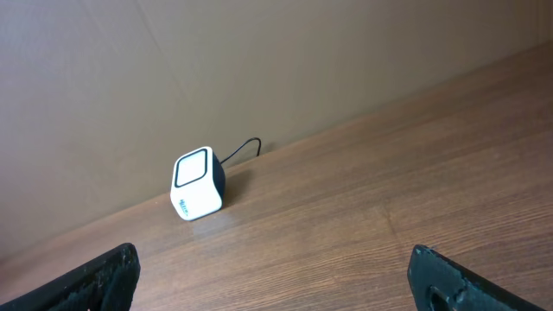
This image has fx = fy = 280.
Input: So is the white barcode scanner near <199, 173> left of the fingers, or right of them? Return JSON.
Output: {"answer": "left"}
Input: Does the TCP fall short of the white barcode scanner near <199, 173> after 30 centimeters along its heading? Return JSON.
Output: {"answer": true}
